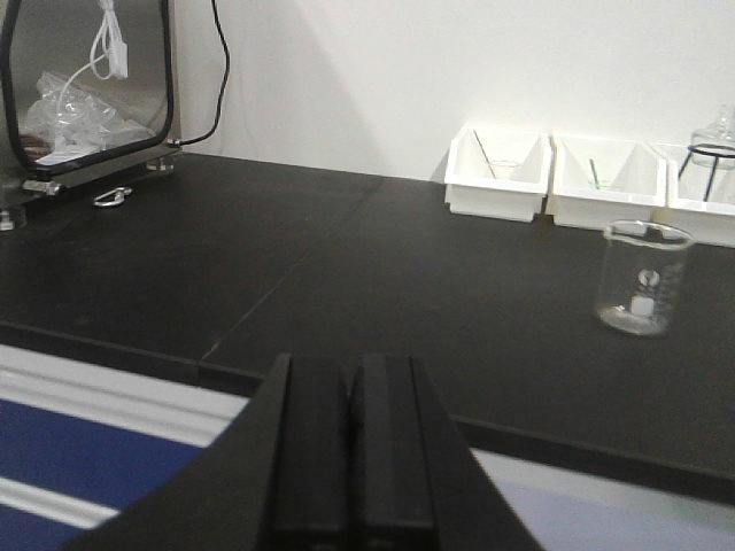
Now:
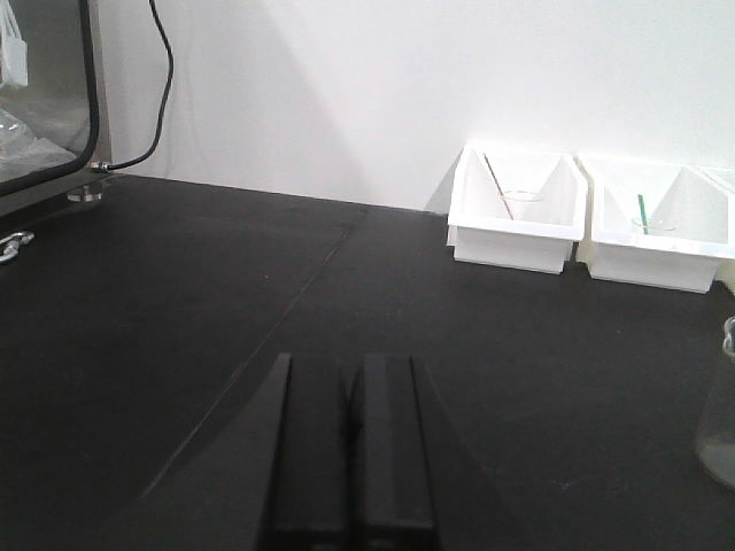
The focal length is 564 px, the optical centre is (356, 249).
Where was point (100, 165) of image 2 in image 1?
[174, 141]
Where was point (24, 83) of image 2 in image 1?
[125, 75]
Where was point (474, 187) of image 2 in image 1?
[467, 157]
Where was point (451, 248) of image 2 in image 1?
[448, 204]
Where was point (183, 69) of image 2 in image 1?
[236, 65]
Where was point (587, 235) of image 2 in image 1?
[550, 189]
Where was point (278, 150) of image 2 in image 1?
[311, 132]
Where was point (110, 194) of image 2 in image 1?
[178, 166]
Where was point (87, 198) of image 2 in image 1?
[162, 167]
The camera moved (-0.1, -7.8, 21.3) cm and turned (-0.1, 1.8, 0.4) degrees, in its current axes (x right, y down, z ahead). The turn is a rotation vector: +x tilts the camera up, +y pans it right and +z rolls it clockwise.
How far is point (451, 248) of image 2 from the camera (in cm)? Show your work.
Match in image 1: (448, 204)
Lens distortion: small
Without the rotation = (448, 204) rotated by (0.1, -1.8, -0.4) degrees = (430, 203)
Parallax in y = 203 - 248 = -45 px
Pixels from centre = 203 - 249 = -46 px
Depth = (focal length · move down - pixels from centre · move ahead) / parallax = (564 · (-7.8) - (-46) · 21.3) / (-45) = (-4399.2 - (-979.8)) / (-45) = -3419.4 / (-45) = 76.0 cm
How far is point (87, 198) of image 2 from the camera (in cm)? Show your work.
Match in image 1: (162, 167)
Lens distortion: small
Without the rotation = (162, 167) rotated by (0.1, -1.8, -0.4) degrees = (141, 166)
Parallax in x = 141 - 87 = 54 px
Pixels from centre = 141 - 356 = -215 px
Depth = (focal length · move right - pixels from centre · move ahead) / parallax = (564 · (-0.1) - (-215) · 21.3) / 54 = (-56.4 - (-4579.5)) / 54 = 4523.1 / 54 = 83.8 cm
